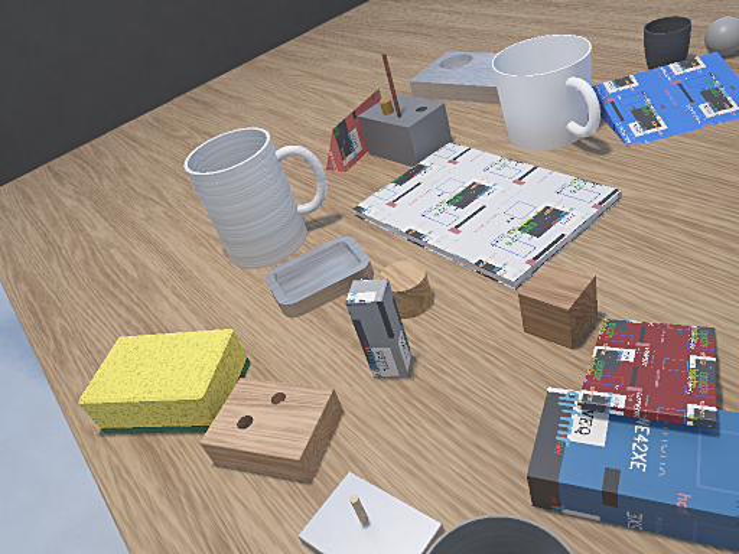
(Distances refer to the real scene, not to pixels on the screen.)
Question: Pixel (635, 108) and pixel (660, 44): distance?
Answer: 0.094 metres.

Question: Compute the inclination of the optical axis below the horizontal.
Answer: 37°.

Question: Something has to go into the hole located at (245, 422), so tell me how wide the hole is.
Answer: 0.012 metres.

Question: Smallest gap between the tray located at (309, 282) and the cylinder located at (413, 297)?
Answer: 0.032 metres.

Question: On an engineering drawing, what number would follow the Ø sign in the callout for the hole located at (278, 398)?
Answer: 0.011 metres.

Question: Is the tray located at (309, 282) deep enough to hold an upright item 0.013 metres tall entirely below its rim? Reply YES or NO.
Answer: NO.

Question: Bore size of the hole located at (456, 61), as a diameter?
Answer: 0.044 metres.

